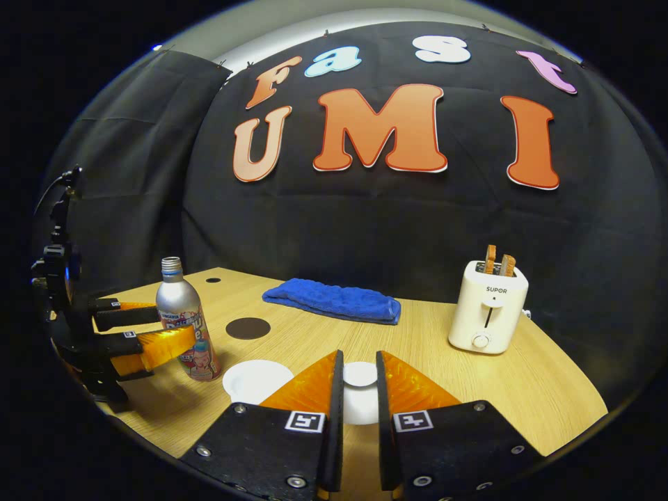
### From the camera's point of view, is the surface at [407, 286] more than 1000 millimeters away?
No

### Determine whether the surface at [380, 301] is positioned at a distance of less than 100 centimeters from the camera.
Yes

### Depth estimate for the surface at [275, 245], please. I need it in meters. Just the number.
0.73

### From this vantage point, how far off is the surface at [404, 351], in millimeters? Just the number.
344

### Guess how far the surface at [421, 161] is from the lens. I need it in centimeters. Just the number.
46

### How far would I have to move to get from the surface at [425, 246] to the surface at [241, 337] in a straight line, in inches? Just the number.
19

